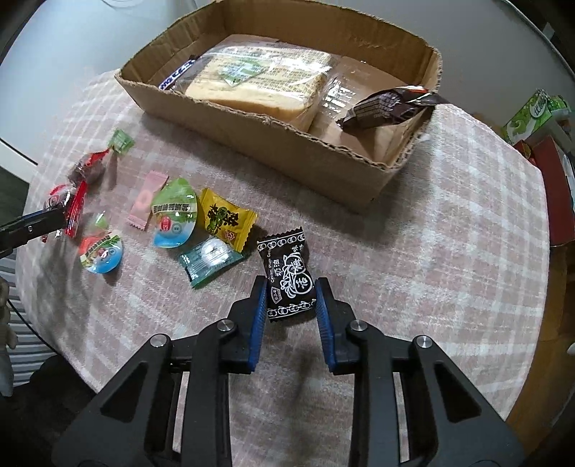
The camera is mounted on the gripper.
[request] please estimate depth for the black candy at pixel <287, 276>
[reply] 115 millimeters
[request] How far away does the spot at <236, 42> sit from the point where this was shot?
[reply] 195 millimeters
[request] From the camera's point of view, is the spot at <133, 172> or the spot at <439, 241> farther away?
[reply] the spot at <133, 172>
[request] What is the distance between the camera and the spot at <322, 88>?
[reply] 131 millimeters
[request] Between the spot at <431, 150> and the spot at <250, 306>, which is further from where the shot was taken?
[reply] the spot at <431, 150>
